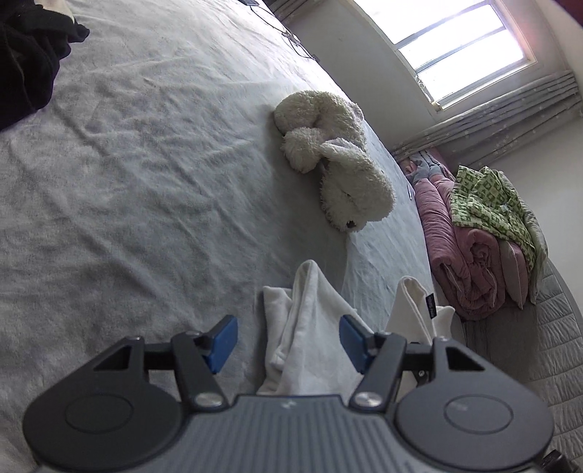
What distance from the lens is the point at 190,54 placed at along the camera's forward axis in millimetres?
319

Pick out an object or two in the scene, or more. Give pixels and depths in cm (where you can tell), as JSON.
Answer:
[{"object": "soft white fleece garment", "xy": [310, 328]}, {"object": "wide grey bed", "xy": [153, 189], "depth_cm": 20.0}]

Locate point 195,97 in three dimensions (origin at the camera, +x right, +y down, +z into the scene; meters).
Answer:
(-0.115, -0.198, 0.284)

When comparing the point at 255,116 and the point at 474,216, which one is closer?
the point at 255,116

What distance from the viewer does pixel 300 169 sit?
394 millimetres

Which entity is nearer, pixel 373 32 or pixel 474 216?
pixel 474 216

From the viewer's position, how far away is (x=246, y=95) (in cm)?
38.6

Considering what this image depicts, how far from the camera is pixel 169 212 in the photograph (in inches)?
8.06

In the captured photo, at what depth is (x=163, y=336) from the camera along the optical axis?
0.537 feet

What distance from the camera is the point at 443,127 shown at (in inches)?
72.67

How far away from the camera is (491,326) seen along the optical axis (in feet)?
3.296

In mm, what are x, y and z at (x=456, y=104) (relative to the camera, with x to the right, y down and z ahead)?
(1502, -1356, 1811)

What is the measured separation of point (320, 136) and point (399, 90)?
214.5 centimetres

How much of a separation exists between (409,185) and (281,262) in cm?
137.3

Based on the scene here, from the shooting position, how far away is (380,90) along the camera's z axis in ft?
6.340

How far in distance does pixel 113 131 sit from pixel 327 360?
0.943 ft

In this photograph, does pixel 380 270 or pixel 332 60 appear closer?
pixel 380 270

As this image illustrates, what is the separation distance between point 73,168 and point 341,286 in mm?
343
